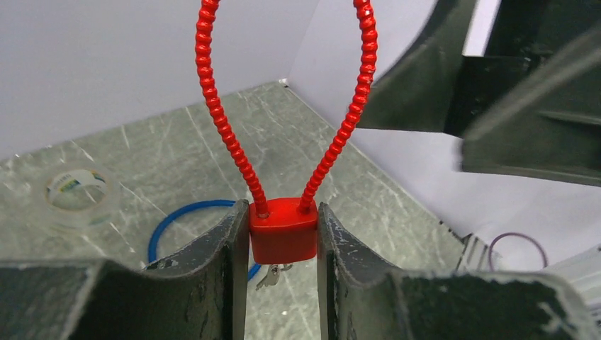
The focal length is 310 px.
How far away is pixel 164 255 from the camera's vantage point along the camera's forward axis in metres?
0.485

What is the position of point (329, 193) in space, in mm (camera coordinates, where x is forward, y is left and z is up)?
(718, -71, -49)

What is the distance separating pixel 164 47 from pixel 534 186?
838 millimetres

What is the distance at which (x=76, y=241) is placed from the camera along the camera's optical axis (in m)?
0.448

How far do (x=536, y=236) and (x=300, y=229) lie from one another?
82.6cm

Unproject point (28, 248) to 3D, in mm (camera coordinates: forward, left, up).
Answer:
(421, 377, -107)

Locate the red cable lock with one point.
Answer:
(284, 234)

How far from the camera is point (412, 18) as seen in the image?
0.702 metres

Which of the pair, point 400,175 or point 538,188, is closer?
point 538,188

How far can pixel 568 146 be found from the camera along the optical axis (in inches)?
4.66

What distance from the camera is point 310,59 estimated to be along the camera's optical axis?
2.998 ft

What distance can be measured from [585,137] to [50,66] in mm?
602

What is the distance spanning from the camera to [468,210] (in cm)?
80.3

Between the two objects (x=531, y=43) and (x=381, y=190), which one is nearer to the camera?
(x=531, y=43)

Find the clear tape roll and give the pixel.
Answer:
[65, 184]

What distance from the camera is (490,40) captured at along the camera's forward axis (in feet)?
0.604

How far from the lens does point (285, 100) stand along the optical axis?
2.937ft

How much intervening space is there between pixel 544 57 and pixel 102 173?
1.807ft

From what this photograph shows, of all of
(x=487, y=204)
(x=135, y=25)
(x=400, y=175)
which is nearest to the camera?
(x=135, y=25)
